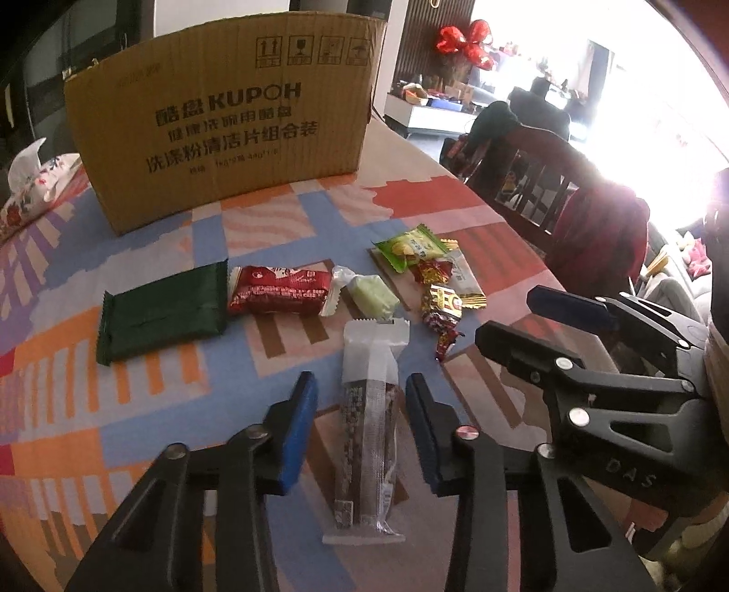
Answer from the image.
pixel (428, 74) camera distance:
68 inches
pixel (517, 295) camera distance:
7 inches
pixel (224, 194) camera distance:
8 inches
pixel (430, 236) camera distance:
7 inches
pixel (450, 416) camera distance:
3 inches
